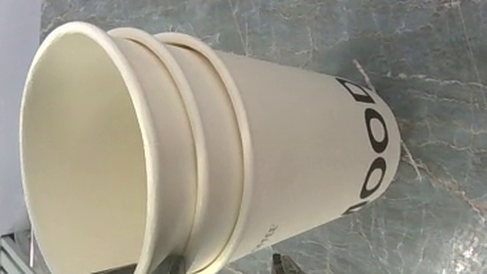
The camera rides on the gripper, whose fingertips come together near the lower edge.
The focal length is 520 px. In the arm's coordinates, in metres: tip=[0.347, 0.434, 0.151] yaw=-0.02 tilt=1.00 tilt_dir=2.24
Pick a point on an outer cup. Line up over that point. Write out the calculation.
Outer cup: at (104, 132)
Going straight down, the gripper lands at: (432, 204)
Offset right in the image ≈ -0.071 m
Offset up in the image ≈ 0.037 m
Image right, in the arm's axes = (cos(yaw), sin(yaw)) = (cos(-0.02), sin(-0.02)) = (1.000, -0.020)
Image up, in the arm's axes = (-sin(yaw), cos(yaw)) = (0.020, 1.000)
Move = offset right × image right + offset up × image up = -0.071 × (1.000, -0.020) + 0.037 × (0.020, 1.000) = (-0.070, 0.038) m
Goal = tip + move = (0.347, 0.434) + (-0.070, 0.038) = (0.277, 0.472) m
Length of the move = √((-0.070)² + 0.038²) = 0.080 m
Lined up before the move (within 0.02 m)? 0.080 ≥ 0.02, so no
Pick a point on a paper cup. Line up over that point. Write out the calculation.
Paper cup: at (216, 133)
Going straight down, the gripper lands at: (432, 204)
Offset right in the image ≈ -0.006 m
Offset up in the image ≈ 0.038 m
Image right, in the arm's axes = (cos(yaw), sin(yaw)) = (cos(-0.02), sin(-0.02)) = (1.000, -0.020)
Image up, in the arm's axes = (-sin(yaw), cos(yaw)) = (0.020, 1.000)
Move = offset right × image right + offset up × image up = -0.006 × (1.000, -0.020) + 0.038 × (0.020, 1.000) = (-0.005, 0.038) m
Goal = tip + move = (0.347, 0.434) + (-0.005, 0.038) = (0.342, 0.472) m
Length of the move = √((-0.005)² + 0.038²) = 0.038 m
Lined up before the move (within 0.02 m)? 0.038 ≥ 0.02, so no
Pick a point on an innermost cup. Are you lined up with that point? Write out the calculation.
Innermost cup: at (84, 169)
Going straight down, the gripper lands at: (432, 204)
Offset right in the image ≈ -0.074 m
Offset up in the image ≈ 0.024 m
Image right, in the arm's axes = (cos(yaw), sin(yaw)) = (cos(-0.02), sin(-0.02)) = (1.000, -0.020)
Image up, in the arm's axes = (-sin(yaw), cos(yaw)) = (0.020, 1.000)
Move = offset right × image right + offset up × image up = -0.074 × (1.000, -0.020) + 0.024 × (0.020, 1.000) = (-0.074, 0.025) m
Goal = tip + move = (0.347, 0.434) + (-0.074, 0.025) = (0.273, 0.459) m
Length of the move = √((-0.074)² + 0.025²) = 0.078 m
Lined up (within 0.02 m)? 0.078 ≥ 0.02, so no
